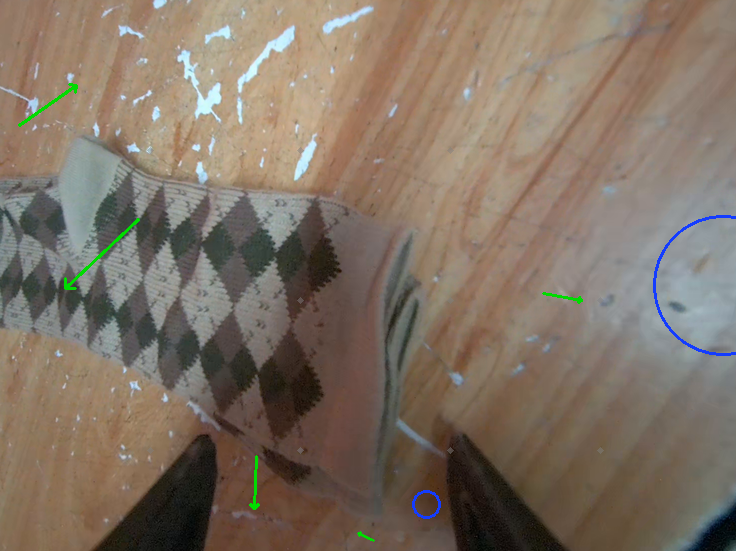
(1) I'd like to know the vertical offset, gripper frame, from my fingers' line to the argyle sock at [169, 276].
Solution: up 18 millimetres
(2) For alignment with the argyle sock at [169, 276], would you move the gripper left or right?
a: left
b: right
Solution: a: left
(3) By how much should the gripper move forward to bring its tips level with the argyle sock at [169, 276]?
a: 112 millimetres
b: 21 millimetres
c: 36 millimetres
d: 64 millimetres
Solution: d: 64 millimetres
